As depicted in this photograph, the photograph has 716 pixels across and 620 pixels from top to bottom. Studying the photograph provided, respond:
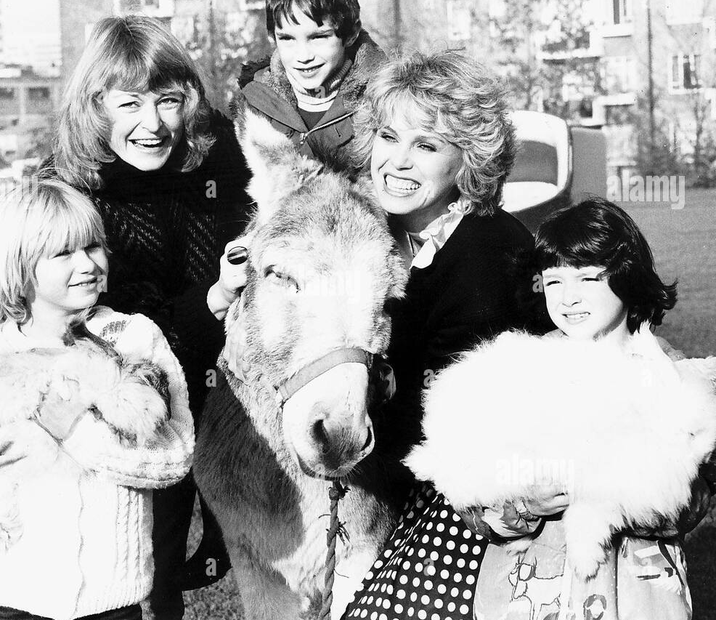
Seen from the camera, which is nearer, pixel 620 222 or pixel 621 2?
pixel 620 222

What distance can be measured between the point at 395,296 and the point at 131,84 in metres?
1.18

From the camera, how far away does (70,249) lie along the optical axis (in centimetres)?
257

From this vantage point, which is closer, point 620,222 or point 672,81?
point 620,222

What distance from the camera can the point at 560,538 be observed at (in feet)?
7.86

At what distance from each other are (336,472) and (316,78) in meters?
1.44

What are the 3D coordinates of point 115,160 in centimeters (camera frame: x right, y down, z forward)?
(-76, -47, 324)

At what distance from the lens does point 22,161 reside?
39.0 ft

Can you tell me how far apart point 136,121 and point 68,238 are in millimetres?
742

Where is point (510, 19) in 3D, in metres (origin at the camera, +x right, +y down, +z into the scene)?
(2.51, -4.78, 17.17)

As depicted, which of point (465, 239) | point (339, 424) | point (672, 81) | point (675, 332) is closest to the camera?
point (339, 424)

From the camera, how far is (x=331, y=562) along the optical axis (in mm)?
2491

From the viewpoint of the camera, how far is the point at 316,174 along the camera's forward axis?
2.75m

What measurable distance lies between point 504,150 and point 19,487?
5.05ft

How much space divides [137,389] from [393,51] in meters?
1.37

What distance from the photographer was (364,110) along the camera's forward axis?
287cm

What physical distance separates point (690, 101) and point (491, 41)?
10.7ft

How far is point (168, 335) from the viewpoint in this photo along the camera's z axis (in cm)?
312

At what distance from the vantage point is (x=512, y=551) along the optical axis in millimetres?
2457

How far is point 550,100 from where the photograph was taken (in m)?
17.2

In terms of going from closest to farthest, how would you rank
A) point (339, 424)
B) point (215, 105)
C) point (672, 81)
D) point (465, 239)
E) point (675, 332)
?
point (339, 424), point (465, 239), point (215, 105), point (675, 332), point (672, 81)

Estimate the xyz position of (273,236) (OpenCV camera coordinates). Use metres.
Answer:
(-0.21, -0.19, 2.61)

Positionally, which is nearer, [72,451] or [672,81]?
[72,451]
